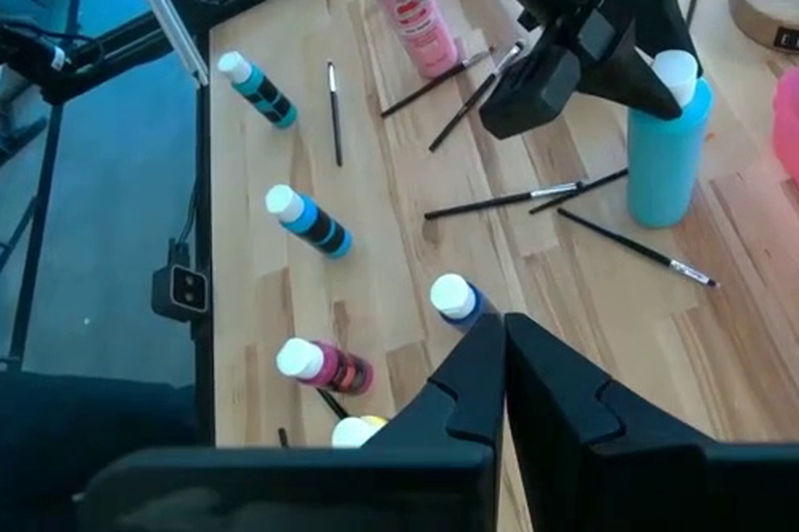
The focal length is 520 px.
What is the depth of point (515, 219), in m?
0.48
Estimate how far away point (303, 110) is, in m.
0.62
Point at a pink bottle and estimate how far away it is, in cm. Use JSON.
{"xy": [415, 18], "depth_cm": 49.6}
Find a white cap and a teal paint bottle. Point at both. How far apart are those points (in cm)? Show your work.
White cap: at (452, 293), depth ≈ 36.2 cm
Teal paint bottle: at (666, 140), depth ≈ 31.8 cm
Gap across the image ≈ 16.4 cm
Depth gap = 36.2 − 31.8 = 4.4 cm
Straight-line distance = √(gap across the image² + depth gap²) = √(16.4² + 4.4²) = 17.0 cm
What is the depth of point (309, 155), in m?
0.59
